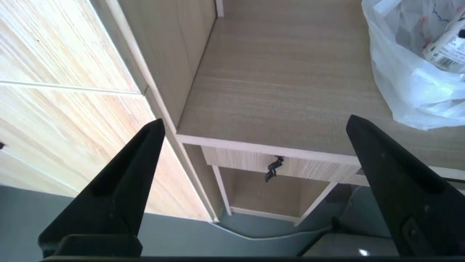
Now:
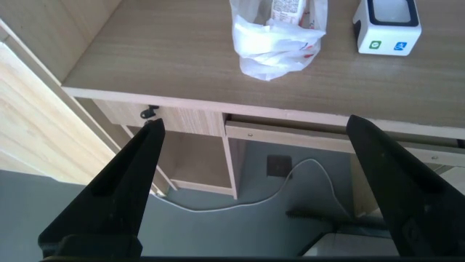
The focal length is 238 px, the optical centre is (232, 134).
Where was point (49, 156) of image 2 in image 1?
hidden
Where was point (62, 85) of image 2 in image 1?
[177, 132]
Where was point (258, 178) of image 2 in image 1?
hidden
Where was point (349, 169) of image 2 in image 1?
hidden
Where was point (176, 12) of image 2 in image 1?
[284, 38]
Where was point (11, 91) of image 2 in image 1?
[114, 138]
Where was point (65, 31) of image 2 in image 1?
[182, 68]
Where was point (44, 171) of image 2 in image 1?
hidden
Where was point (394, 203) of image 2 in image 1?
on the gripper
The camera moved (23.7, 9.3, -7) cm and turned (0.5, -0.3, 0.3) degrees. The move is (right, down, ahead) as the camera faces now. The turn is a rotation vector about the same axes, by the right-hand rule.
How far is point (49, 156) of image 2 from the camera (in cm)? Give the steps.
In image 1: hidden, so can't triangulate
Estimated depth ~ 76.3 cm
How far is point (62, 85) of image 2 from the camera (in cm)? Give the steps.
In image 1: (177, 132)
Lens distortion: small
Corrected for the turn = (177, 132) rotated by (-0.5, 0.3, -0.3) degrees = (178, 134)
Disparity in x = 178 - 62 = 116 px
Pixels from centre = 178 - 232 = -54 px
Depth = (focal length * move right - pixels from centre * move ahead) / disparity = (238 * 23.7 - (-54) * (-7)) / 116 = (5640.6 - 378) / 116 = 5262.6 / 116 = 45.4 cm
